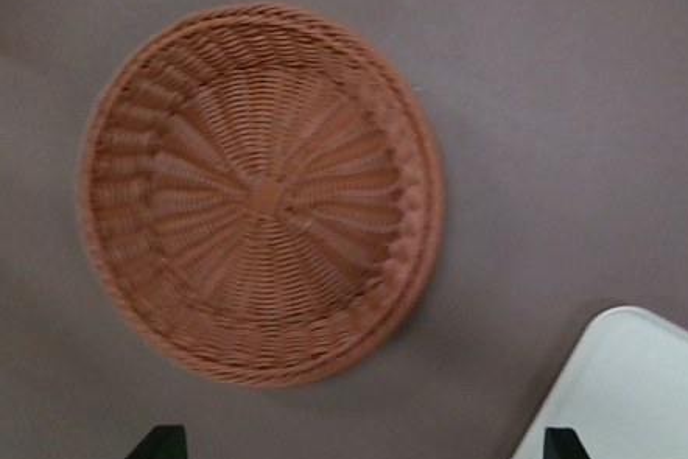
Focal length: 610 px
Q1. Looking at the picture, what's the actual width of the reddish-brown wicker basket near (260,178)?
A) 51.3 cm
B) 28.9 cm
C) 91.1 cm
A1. B

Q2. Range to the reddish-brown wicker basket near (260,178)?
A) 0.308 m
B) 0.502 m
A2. B

